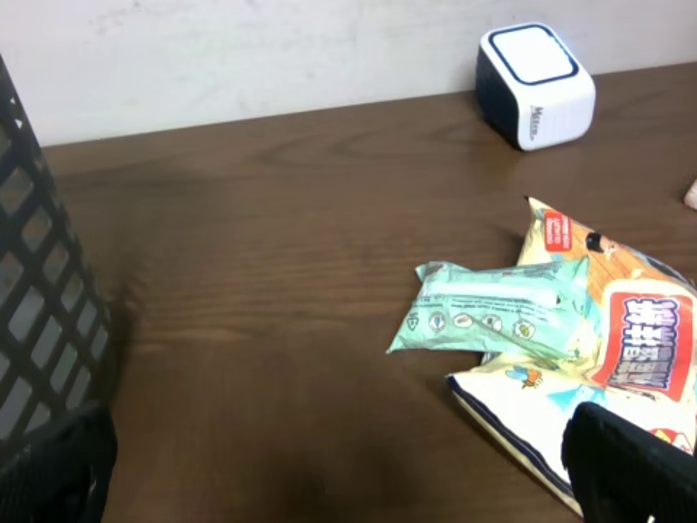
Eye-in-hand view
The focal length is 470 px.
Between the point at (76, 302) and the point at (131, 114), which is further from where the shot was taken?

The point at (131, 114), by depth.

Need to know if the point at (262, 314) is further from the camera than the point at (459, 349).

Yep

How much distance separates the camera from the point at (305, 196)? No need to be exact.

Its depth is about 47 centimetres.

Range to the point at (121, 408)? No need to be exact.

About 31 centimetres.

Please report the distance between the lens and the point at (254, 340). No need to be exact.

About 34 centimetres.

